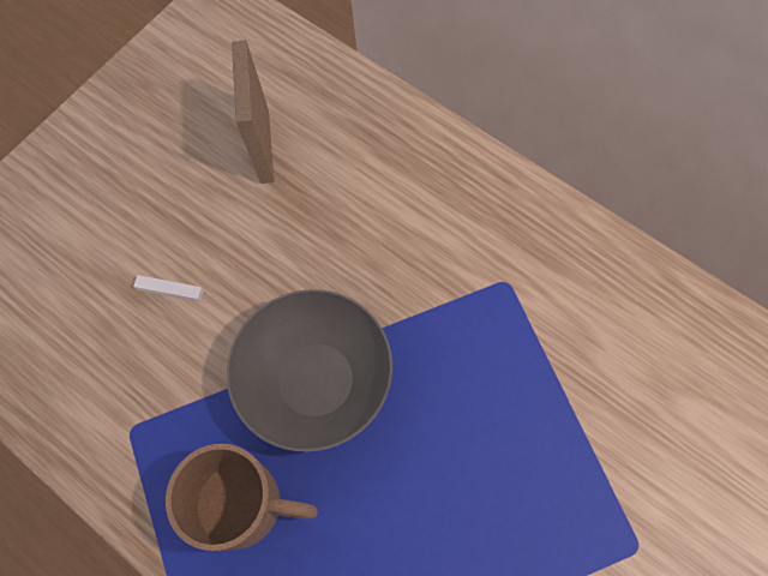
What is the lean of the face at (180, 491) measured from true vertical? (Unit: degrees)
2 deg
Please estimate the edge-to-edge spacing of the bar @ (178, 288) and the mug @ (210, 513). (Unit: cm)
14.6cm
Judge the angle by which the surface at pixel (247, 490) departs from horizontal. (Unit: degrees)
0 deg
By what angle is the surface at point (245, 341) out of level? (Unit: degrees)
61 deg
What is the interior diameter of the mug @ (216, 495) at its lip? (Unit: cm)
6.8cm
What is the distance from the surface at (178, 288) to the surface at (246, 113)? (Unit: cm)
17.1cm
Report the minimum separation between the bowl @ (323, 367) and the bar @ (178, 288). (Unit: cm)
7.3cm
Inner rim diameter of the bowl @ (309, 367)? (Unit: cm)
13.1cm
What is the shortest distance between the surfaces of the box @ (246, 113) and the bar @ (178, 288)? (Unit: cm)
11.8cm
